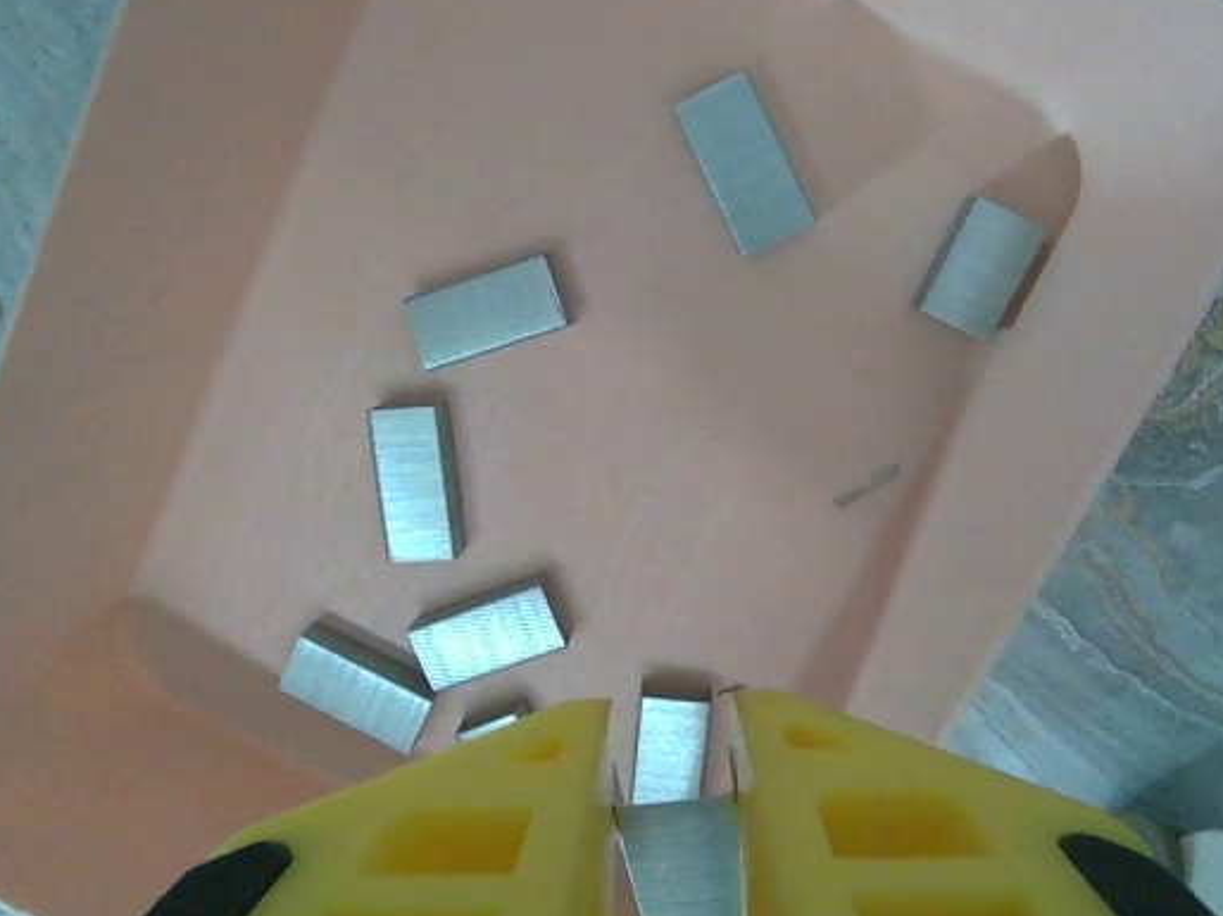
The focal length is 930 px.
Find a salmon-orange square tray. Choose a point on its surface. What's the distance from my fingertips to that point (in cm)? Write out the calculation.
Where the fingertips would meet: at (675, 740), depth ~ 9.3 cm
Salmon-orange square tray: at (615, 127), depth ~ 15.0 cm
Ahead = object depth - fingertip depth = 15.0 - 9.3 = 5.7 cm
Right of the fingertips ~ -0.9 cm
Down from the fingertips ~ -7.8 cm
Total distance = sqrt(ahead**2 + right**2 + down**2) = sqrt(5.7**2 + (-0.9)**2 + (-7.8)**2) = 9.7 cm
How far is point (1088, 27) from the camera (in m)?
0.122
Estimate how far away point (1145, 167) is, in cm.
12.5
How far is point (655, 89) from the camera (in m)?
0.148
